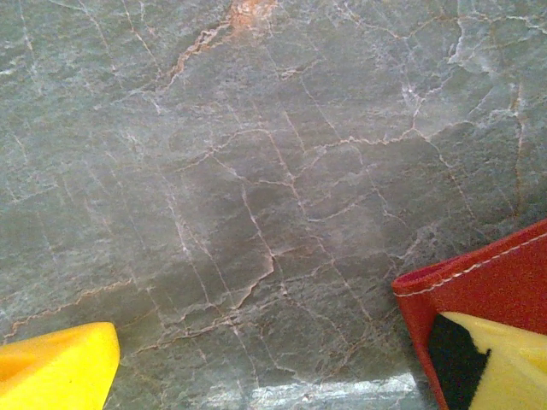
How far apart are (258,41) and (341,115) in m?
0.03

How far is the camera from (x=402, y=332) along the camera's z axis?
0.339ft

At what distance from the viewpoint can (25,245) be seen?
3.78 inches

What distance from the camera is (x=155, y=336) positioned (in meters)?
0.10

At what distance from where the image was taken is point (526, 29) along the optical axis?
3.96 inches

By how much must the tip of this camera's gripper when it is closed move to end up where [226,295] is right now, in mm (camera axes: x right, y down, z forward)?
(-14, -8, 6)

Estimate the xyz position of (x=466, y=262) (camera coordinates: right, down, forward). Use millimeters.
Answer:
(58, 17, 98)

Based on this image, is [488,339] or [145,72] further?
[145,72]

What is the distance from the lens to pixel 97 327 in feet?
0.28

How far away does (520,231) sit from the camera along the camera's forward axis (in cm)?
10.0

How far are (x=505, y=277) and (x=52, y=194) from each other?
0.440 feet

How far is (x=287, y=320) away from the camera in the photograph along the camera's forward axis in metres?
0.10

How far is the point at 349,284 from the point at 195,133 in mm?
64

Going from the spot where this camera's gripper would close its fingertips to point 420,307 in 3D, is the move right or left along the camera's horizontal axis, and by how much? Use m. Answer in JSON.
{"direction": "right", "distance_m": 0.043}

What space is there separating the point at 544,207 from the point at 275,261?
3.37 inches

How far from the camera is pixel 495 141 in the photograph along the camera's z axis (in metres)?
0.10

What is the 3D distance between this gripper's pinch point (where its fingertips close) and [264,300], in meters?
0.01

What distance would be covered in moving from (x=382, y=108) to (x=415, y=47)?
0.02 metres

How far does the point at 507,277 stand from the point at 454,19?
0.08m

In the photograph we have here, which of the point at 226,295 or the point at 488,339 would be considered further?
the point at 226,295

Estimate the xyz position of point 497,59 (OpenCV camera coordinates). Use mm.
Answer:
(69, -44, 101)

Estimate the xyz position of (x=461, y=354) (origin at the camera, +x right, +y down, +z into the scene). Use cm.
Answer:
(4.5, 3.5, 7.9)

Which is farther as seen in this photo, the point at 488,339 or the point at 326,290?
the point at 326,290

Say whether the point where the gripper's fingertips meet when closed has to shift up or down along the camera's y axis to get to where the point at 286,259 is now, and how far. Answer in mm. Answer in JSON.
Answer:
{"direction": "up", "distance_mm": 19}

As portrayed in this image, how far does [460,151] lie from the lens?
101mm
